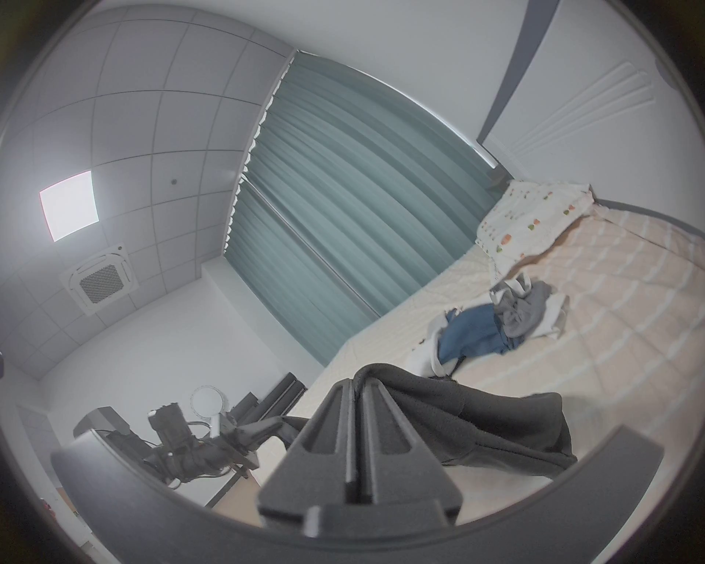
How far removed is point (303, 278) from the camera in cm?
238.1

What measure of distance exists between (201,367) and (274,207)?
2.563 m

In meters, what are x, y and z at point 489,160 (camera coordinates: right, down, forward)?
(0.969, -0.858, 1.014)

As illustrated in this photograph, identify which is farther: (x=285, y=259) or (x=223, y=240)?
(x=223, y=240)

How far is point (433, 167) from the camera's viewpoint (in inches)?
50.18

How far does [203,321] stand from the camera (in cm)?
263.7

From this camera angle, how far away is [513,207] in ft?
2.143

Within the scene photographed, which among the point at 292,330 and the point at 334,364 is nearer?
the point at 334,364

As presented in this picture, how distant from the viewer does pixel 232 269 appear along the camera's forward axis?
310.4 centimetres

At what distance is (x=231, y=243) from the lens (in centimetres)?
287.7

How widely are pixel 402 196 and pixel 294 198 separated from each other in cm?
116.7

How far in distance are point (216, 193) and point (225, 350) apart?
234.5 centimetres

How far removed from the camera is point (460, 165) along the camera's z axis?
1183mm

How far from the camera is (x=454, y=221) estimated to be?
137.5cm

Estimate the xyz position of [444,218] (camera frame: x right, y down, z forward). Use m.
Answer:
(0.750, -0.511, 1.399)

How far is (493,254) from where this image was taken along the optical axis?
2.018ft

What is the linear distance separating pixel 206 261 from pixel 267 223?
1.661 meters

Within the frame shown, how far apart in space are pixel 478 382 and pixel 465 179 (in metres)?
1.450

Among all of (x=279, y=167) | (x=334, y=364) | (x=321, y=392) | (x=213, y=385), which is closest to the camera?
(x=321, y=392)

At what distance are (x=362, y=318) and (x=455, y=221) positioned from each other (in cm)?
142.9

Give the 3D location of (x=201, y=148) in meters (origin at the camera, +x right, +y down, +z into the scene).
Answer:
(-1.592, -1.415, 1.417)

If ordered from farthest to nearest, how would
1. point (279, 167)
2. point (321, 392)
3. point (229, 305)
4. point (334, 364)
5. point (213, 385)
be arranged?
1. point (229, 305)
2. point (213, 385)
3. point (279, 167)
4. point (334, 364)
5. point (321, 392)
